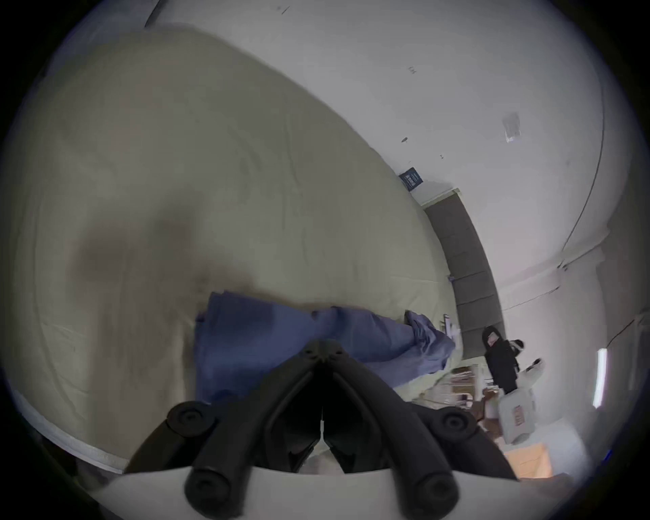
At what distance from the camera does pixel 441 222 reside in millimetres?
1190

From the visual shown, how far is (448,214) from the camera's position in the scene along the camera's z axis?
117.1cm

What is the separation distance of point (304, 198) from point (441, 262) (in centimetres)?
103.1

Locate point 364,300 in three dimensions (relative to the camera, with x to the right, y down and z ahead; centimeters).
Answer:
(6.6, 6.7, 31.7)

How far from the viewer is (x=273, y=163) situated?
244mm

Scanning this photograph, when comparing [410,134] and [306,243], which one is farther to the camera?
[410,134]

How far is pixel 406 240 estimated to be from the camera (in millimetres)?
619

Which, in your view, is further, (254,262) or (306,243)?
(306,243)

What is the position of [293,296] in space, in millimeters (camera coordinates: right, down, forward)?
(-37, 40, 214)

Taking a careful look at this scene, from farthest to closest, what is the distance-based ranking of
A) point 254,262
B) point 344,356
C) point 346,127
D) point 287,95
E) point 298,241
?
point 346,127 > point 287,95 > point 298,241 > point 254,262 > point 344,356

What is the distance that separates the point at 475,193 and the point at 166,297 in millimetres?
1869

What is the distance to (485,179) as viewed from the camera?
1074 mm

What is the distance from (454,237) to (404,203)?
597mm

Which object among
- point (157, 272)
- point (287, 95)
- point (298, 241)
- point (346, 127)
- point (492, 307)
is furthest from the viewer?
point (492, 307)

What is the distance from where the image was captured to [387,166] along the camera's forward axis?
86.5 cm

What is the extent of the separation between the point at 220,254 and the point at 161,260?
5.6cm

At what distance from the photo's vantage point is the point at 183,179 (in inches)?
5.68

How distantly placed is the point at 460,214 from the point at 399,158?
0.575m

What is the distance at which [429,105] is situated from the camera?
2.275 feet

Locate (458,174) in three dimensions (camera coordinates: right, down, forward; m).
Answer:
(0.973, -0.630, 1.091)

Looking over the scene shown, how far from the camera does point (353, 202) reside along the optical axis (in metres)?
0.394

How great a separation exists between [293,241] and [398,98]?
1.009 meters
